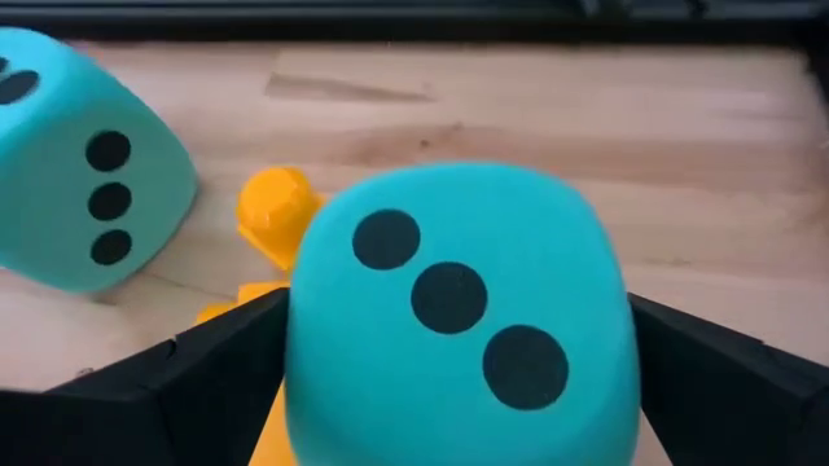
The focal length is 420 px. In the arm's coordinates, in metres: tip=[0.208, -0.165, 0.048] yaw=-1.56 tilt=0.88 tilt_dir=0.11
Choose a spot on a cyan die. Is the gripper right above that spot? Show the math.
Cyan die: pixel (460, 329)
Where the gripper would land: (454, 305)
Error right in the picture ≈ 0.001 m
Error up in the picture ≈ -0.012 m
Picture right, in the arm's axes = (cos(yaw), sin(yaw)) = (cos(-1.56), sin(-1.56)) = (0.011, -1.000)
Picture up, in the arm's axes = (-sin(yaw), cos(yaw)) = (1.000, 0.011)
Move = error right · picture right + error up · picture up = 0.001 · (0.011, -1.000) + (-0.012) · (1.000, 0.011) = (-0.012, -0.001) m
Target = tip + move = (0.208, -0.165) + (-0.012, -0.001) = (0.196, -0.166) m
Distance to move = √((-0.012)² + (-0.001)²) = 0.012 m
Lined up (within 0.02 m)? 0.012 < 0.02, so yes
